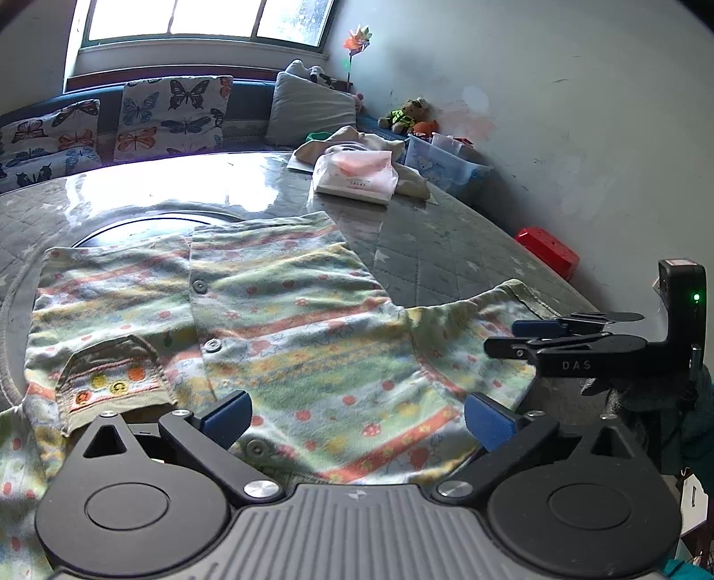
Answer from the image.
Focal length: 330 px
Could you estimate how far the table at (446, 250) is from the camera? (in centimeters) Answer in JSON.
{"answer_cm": 44.6}

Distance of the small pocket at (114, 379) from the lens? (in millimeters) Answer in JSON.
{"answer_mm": 174}

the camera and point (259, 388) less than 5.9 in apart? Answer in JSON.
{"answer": false}

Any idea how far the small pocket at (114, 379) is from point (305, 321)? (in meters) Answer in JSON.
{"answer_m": 0.154}

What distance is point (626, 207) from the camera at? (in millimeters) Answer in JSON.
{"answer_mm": 1109}

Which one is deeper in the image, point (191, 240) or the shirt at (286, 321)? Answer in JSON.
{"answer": "point (191, 240)"}

